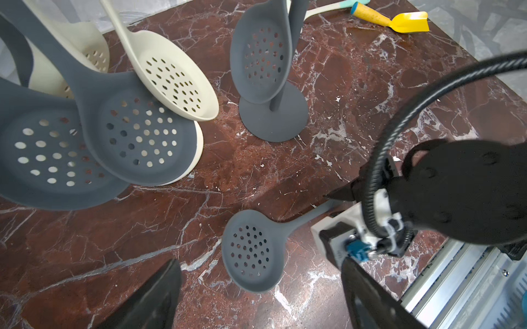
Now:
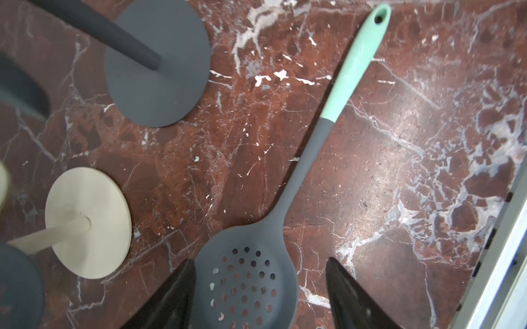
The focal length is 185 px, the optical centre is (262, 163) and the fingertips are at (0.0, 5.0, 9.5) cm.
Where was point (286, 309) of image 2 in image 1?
[269, 282]
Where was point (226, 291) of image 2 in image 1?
[240, 245]
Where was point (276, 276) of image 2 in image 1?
[269, 261]
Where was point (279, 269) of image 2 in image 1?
[273, 258]
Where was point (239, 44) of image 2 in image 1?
[318, 135]
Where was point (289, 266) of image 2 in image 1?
[280, 260]
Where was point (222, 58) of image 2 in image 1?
[306, 134]
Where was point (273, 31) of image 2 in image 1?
[335, 144]
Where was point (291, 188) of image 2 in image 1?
[303, 219]
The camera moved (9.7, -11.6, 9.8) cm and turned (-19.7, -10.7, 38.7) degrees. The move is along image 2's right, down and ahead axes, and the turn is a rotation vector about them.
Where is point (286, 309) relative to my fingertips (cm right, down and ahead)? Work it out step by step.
Match in image 1: (269, 282)
Lens distortion: small
With the camera's turn undone = (269, 282) rotated by (19.7, 10.7, -38.7) degrees = (348, 176)
Disparity in y = 176 − 309 = -133 px
Pixels from centre = 176 − 163 = 13 px
Depth = (focal length × move down − pixels from centre × move ahead) / disparity = (185 × (-11.6) − 13 × 9.8) / (-133) = (-2146 − 127.4) / (-133) = -2273.4 / (-133) = 17.1 cm
Right of the camera ≈ 2.2 cm
Down from the camera ≈ 12.7 cm
Offset = (right, down, depth) − fingertips = (2.2, 12.7, 17.1) − (0.0, 5.0, 9.5) = (2.2, 7.7, 7.6) cm
Is that point where the fingertips would close? no
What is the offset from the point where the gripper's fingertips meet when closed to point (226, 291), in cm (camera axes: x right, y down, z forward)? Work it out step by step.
Match in image 1: (240, 245)
Lens distortion: small
With the camera's turn undone = (240, 245) rotated by (19.7, 10.7, -38.7) degrees = (305, 167)
Disparity in y = 167 − 291 = -124 px
Pixels from centre = 167 − 163 = 4 px
Depth = (focal length × move down − pixels from centre × move ahead) / disparity = (185 × (-11.6) − 4 × 9.8) / (-124) = (-2146 − 39.2) / (-124) = -2185.2 / (-124) = 17.6 cm
Right of the camera ≈ -3.5 cm
Down from the camera ≈ 11.3 cm
Offset = (right, down, depth) − fingertips = (-3.5, 11.3, 17.6) − (0.0, 5.0, 9.5) = (-3.5, 6.3, 8.1) cm
Is that point where the fingertips would close? no
